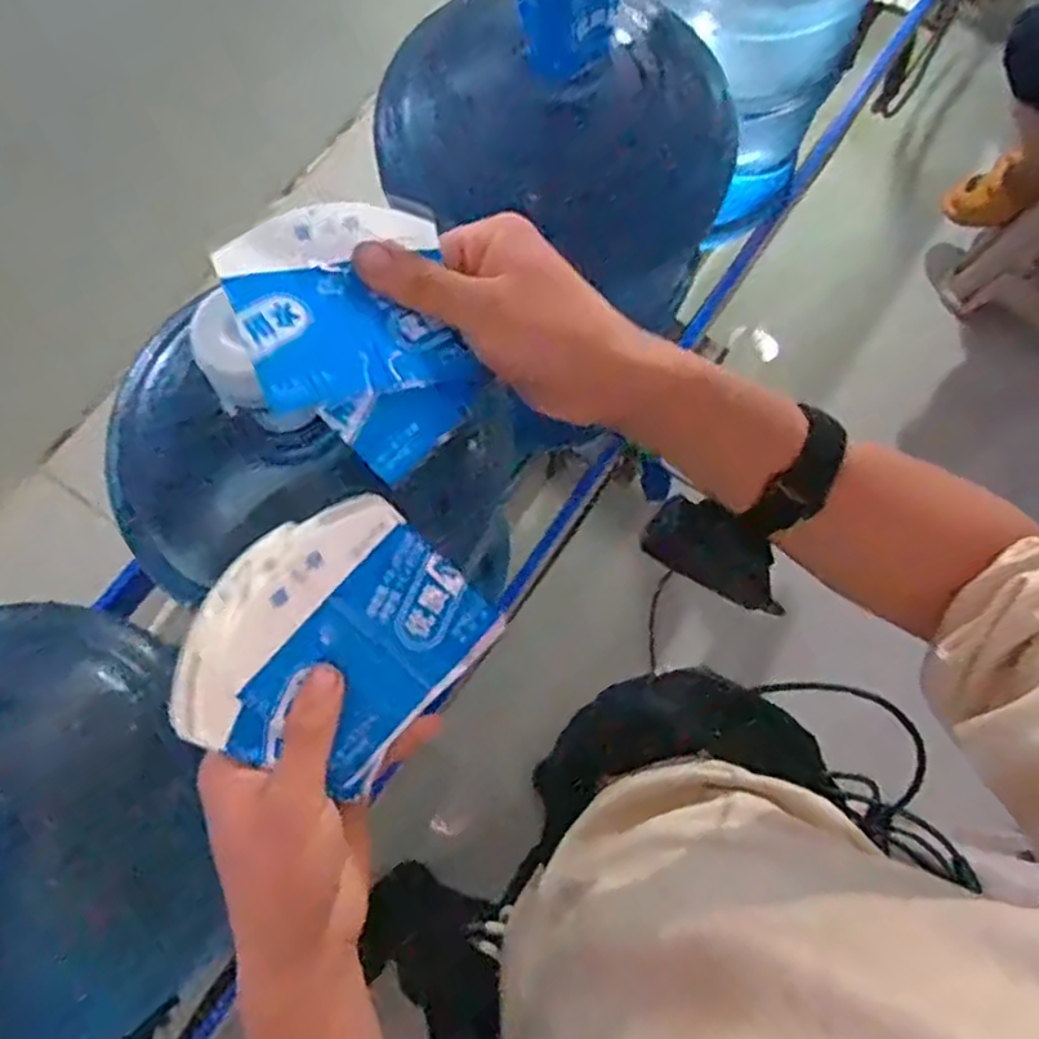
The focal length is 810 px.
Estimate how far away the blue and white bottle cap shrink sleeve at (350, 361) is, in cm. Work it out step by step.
Edge pixels: (296, 208), (398, 482)
Real size: about 12.4 cm
Apparent size = sqrt((398 - 296)^2 + (482 - 208)^2) = 292 px
Depth = focal length * real size / apparent size = 810 * 12.4 / 292 = 34.4 cm
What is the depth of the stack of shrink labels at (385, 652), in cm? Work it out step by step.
Edge pixels: (392, 505), (193, 745)
Real size: about 13.5 cm
Apparent size = sqrt((392 - 193)^2 + (745 - 505)^2) = 312 px
Depth = focal length * real size / apparent size = 810 * 13.5 / 312 = 35.0 cm
